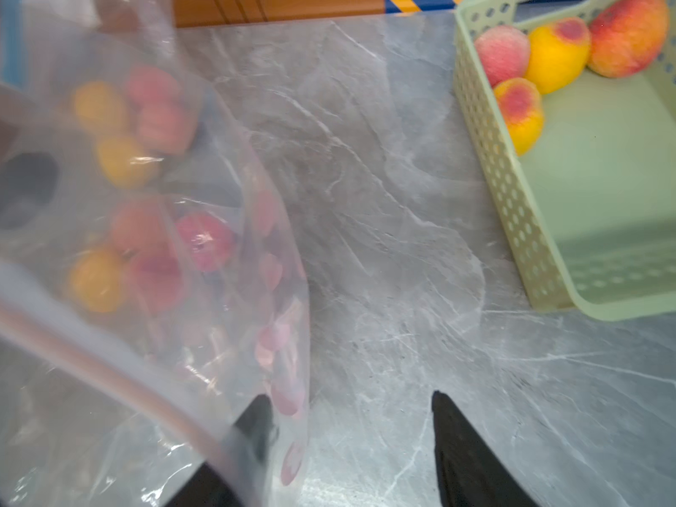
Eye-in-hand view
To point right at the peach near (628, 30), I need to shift 10.4 in right and 5.5 in up.
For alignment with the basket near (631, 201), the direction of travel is right.
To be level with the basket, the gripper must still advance 7.9 in.
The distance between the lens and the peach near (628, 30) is 10.8 in.
